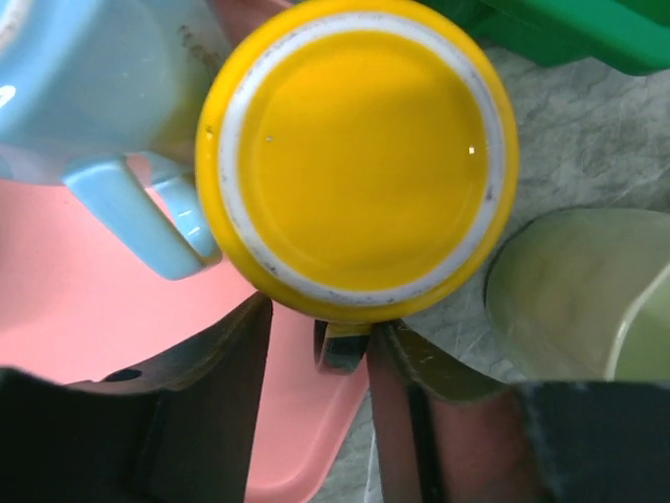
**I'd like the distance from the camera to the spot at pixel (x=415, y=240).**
It's roughly 10.3 cm from the lens.

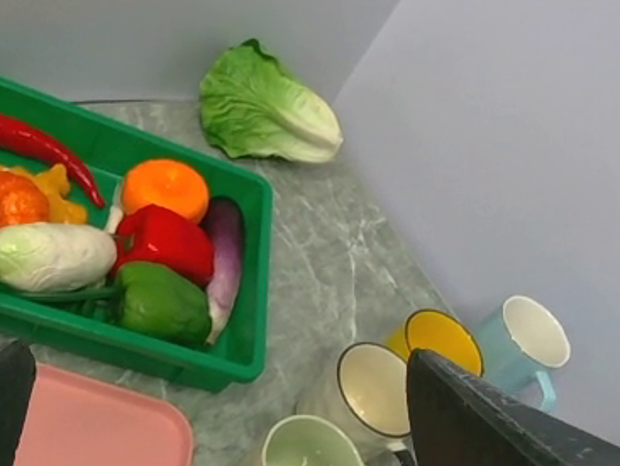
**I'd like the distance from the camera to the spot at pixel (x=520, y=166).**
It's roughly 78.4 cm from the lens.

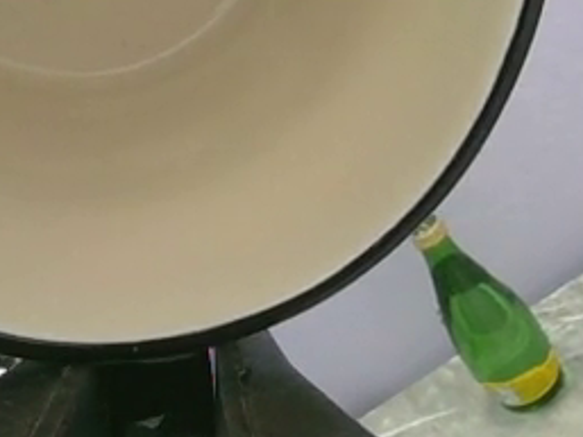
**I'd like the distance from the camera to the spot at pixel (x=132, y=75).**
It's roughly 13.7 cm from the lens.

